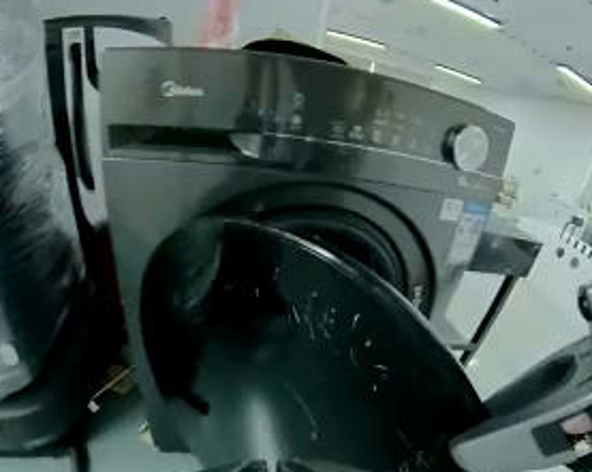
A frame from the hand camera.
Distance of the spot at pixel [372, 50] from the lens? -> Roughly 571.4cm.
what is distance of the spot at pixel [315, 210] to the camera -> Close to 45.7cm.
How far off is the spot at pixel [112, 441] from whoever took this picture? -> That's 64.1cm.
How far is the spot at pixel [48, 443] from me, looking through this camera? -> 52.9cm from the camera.
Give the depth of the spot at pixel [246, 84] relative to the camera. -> 37.8cm.
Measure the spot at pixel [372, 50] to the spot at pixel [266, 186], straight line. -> Approximately 642.1cm.
